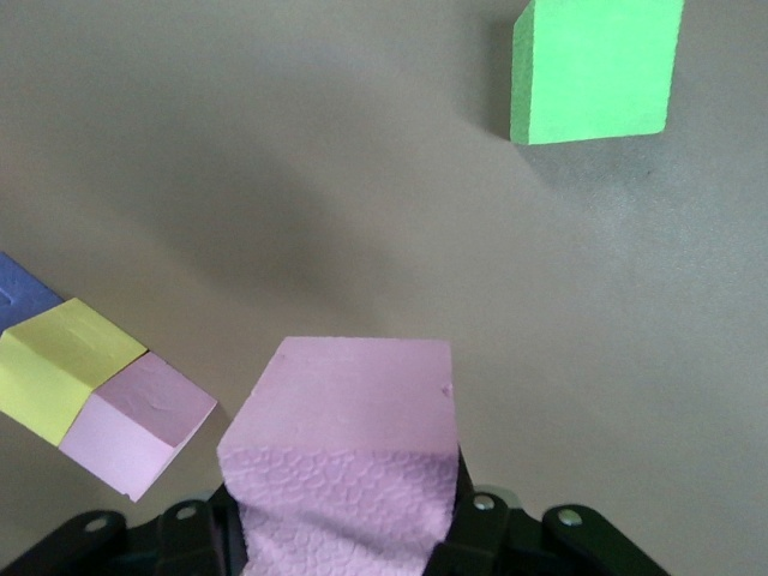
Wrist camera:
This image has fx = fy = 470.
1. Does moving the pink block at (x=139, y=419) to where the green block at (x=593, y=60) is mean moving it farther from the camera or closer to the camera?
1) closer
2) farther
1
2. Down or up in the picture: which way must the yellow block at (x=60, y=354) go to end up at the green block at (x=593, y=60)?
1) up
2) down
1
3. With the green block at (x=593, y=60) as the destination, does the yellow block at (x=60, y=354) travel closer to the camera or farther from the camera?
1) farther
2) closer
2
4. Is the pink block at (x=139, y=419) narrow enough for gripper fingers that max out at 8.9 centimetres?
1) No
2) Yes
2
